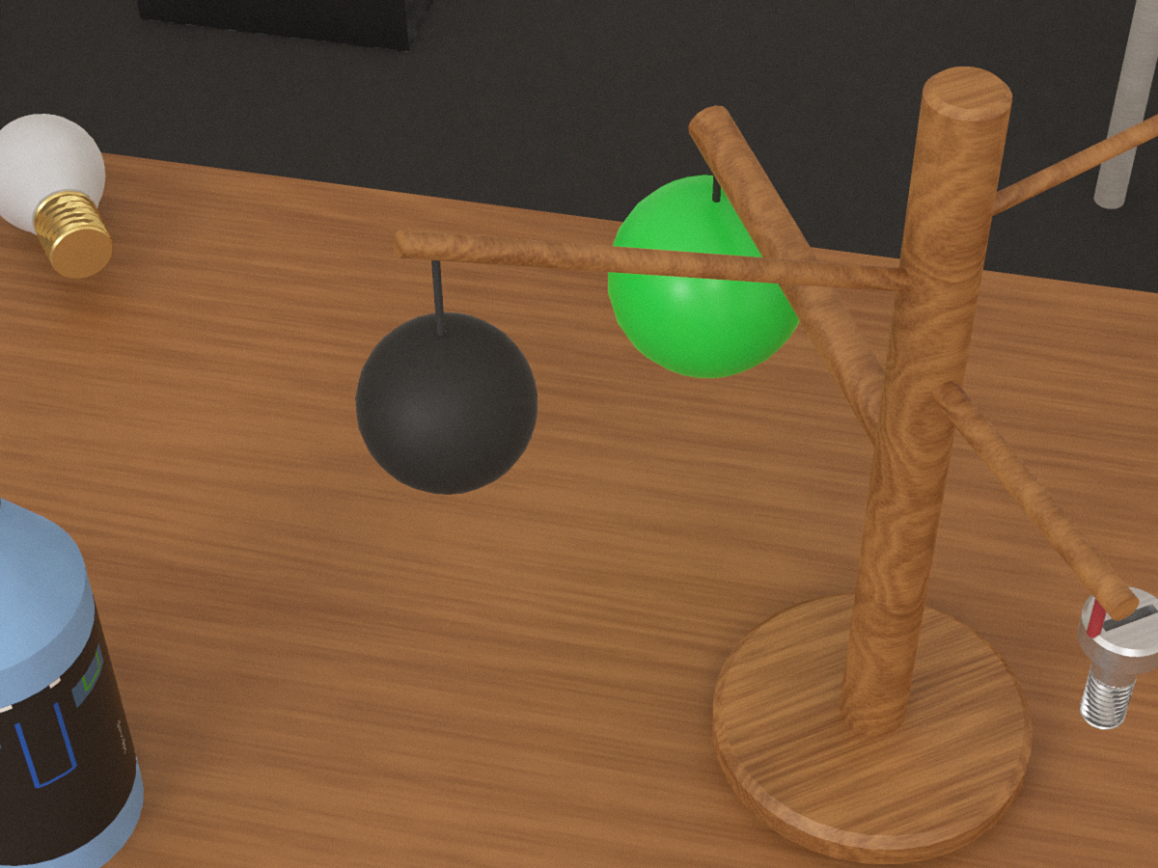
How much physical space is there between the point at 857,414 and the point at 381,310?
28.3cm

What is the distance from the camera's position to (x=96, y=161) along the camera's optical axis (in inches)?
32.81

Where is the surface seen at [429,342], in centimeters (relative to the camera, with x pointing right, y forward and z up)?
(-3.4, 46.8, 2.1)

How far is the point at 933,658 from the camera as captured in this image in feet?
2.209

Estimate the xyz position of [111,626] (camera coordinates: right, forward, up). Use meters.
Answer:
(-0.160, 0.703, -0.066)

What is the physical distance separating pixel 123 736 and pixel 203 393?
0.192 m

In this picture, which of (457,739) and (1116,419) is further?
(1116,419)

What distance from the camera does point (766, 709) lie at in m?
0.659

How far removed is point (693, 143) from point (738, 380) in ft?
4.074

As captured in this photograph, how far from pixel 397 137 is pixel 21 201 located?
3.971ft

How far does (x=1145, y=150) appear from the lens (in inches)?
78.19

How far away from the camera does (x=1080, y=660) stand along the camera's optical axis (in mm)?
690

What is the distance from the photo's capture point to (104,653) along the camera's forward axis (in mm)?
602

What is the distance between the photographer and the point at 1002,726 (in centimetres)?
65.4

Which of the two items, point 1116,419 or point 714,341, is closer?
point 714,341

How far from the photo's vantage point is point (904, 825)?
628 millimetres

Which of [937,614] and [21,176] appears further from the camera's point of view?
[21,176]
